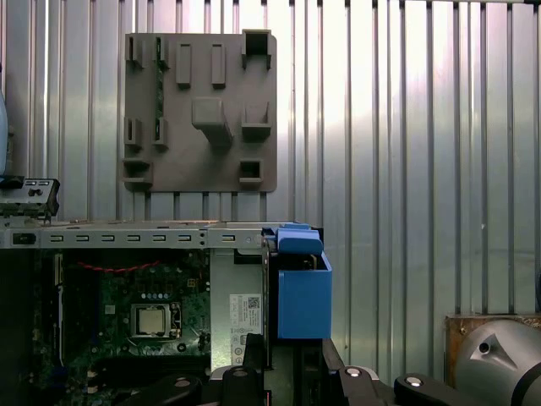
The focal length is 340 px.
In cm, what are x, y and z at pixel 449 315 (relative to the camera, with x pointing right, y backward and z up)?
(25.3, -47.0, -15.3)

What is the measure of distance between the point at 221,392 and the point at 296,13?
1.643ft

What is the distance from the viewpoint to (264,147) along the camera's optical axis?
46.0 centimetres

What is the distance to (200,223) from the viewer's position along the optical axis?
15.41 inches

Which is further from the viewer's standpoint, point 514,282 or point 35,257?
point 514,282

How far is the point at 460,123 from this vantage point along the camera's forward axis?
0.478 metres

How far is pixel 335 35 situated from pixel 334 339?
43.0cm

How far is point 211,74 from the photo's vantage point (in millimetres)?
452

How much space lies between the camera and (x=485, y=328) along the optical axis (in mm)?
448

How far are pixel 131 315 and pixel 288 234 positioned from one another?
38.0cm

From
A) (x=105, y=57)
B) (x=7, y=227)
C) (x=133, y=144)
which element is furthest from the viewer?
(x=105, y=57)

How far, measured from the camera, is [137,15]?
46.2cm

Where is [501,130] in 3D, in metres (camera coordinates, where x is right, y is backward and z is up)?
(0.336, -0.481, 0.111)

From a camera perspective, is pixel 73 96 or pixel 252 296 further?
pixel 73 96

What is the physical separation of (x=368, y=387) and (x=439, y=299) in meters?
0.433

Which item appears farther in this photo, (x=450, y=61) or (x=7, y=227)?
(x=450, y=61)

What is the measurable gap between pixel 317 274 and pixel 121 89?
1.463 feet

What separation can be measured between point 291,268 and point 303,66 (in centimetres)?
41.1

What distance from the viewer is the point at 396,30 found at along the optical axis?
0.477 metres

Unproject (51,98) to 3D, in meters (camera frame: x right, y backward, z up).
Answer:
(-0.302, -0.455, 0.149)

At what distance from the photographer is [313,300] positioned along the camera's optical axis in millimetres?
121

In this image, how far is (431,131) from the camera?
476 millimetres

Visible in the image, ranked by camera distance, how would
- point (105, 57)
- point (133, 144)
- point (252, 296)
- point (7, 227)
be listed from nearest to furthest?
point (252, 296) → point (7, 227) → point (133, 144) → point (105, 57)
